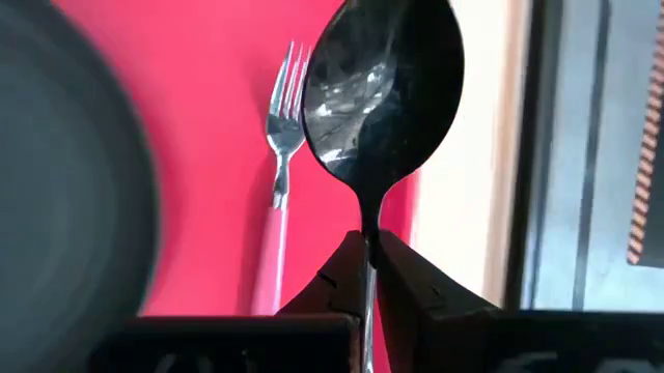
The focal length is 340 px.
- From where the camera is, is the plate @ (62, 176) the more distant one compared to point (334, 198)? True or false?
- False
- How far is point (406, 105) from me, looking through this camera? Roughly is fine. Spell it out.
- Four inches
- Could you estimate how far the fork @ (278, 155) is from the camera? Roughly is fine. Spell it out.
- Nine inches
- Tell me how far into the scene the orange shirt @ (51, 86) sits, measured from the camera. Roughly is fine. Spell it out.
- Not in the image
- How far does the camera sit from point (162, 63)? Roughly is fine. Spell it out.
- Eight inches
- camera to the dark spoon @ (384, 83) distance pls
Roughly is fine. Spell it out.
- Four inches
